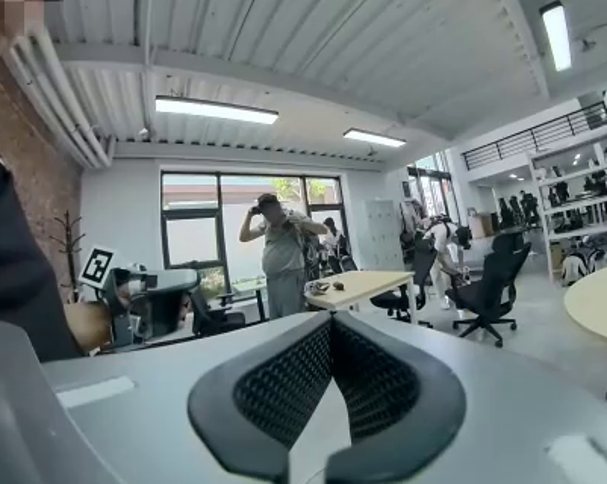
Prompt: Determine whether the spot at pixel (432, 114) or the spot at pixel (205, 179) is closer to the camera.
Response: the spot at pixel (432, 114)

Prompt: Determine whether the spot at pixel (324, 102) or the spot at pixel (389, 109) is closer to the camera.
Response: the spot at pixel (324, 102)

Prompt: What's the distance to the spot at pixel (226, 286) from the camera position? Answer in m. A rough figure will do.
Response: 3.7 m

